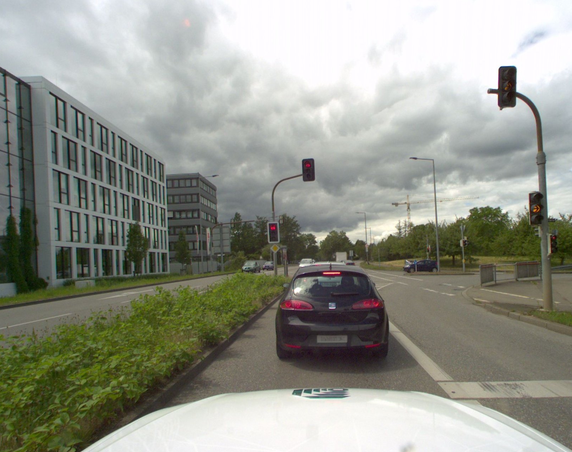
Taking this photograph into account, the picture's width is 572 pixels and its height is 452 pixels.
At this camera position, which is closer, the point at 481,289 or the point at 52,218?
the point at 481,289

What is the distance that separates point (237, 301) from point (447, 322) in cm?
493

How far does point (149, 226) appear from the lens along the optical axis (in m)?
51.6

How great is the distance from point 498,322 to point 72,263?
37657 mm

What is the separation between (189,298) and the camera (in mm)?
9534

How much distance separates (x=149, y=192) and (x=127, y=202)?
246 inches

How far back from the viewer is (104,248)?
132ft

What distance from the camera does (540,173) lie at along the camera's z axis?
8.39 meters

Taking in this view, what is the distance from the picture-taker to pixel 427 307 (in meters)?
10.1

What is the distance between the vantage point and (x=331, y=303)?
4.76 metres

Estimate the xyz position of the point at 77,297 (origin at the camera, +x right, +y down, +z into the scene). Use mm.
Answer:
(-9679, 3350, 16818)

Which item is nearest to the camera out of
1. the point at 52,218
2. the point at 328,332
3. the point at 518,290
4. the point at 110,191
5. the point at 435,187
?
the point at 328,332

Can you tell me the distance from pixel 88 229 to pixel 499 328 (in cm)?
4014

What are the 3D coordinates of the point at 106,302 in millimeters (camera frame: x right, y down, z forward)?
(-7189, 3131, 14445)

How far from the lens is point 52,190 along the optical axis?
3373 cm

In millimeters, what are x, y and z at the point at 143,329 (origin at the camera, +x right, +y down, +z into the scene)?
(-2488, 1823, 6185)

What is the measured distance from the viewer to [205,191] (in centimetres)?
8040

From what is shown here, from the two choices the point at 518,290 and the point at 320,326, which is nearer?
the point at 320,326

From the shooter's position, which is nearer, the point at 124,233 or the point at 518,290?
the point at 518,290

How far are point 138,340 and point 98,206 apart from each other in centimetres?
3965

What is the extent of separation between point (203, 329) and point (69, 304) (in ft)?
36.6

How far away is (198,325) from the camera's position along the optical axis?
6.02 m

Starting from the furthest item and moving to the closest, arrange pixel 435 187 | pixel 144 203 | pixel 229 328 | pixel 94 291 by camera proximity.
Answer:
pixel 144 203 → pixel 435 187 → pixel 94 291 → pixel 229 328
